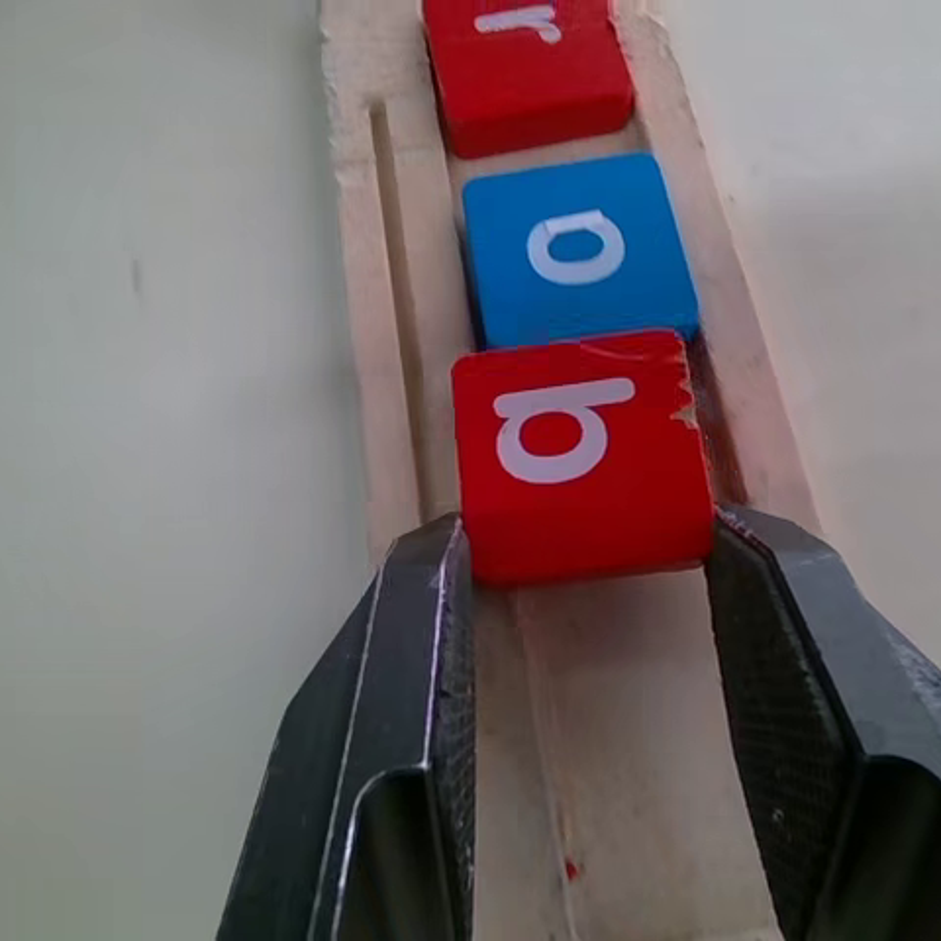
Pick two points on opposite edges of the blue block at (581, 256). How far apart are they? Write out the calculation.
Actual size ≈ 3.0 cm
Edges: (474, 273), (681, 242)
Size in pixels = √((681 − 474)² + (273 − 242)²) = 209 px
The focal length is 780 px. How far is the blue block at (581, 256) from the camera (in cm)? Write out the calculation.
Distance from the camera = focal length × actual size ÷ size in pixels = 780 × 3.0 ÷ 209 = 11.2 cm
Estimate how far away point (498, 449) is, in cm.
9.6
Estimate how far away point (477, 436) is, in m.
0.097
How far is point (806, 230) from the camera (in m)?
0.120
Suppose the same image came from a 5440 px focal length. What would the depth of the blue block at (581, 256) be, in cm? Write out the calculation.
Distance from the camera = focal length × actual size ÷ size in pixels = 5440 × 3.0 ÷ 209 = 78.1 cm
